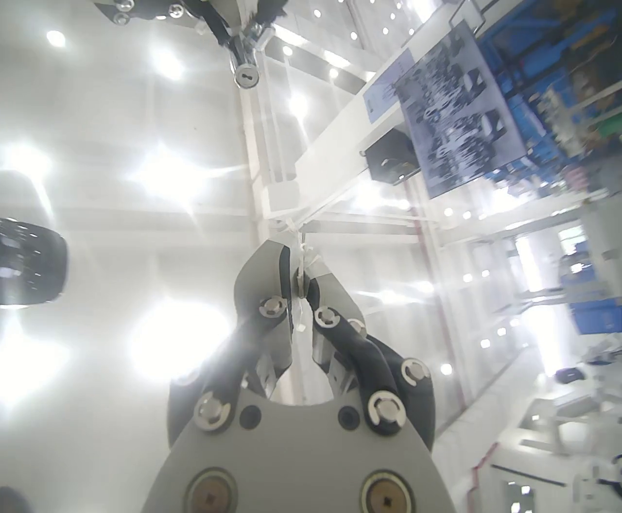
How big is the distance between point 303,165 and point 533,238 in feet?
14.530

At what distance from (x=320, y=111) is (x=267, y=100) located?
133.5cm

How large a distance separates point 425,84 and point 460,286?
14.790ft

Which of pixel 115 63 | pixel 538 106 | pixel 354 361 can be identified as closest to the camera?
pixel 354 361

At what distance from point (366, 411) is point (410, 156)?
4180mm

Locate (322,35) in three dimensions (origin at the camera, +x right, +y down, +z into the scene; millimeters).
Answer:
(441, -4869, 4857)

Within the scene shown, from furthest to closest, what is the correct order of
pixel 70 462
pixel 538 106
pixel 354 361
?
pixel 70 462 > pixel 538 106 > pixel 354 361

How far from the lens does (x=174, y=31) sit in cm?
426.5

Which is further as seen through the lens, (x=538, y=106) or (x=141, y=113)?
(x=141, y=113)

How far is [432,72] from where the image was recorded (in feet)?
7.085

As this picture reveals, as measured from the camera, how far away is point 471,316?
518.0 centimetres

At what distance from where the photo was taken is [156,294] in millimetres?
3943

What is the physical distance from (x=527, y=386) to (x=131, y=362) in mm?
7781

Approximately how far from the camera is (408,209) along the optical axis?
17.594 ft

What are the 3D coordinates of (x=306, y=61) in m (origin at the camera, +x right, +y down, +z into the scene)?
(0.096, -4.611, 5.321)

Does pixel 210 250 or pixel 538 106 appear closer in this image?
pixel 538 106

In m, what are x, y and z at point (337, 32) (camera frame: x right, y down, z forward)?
(0.791, -4.968, 4.886)

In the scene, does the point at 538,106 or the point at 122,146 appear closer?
the point at 538,106

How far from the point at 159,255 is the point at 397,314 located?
5147 millimetres

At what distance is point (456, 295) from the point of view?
5151 mm

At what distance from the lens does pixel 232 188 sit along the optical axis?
529.3cm

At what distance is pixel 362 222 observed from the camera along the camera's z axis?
5.788 m

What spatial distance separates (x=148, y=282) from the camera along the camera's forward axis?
153.88 inches
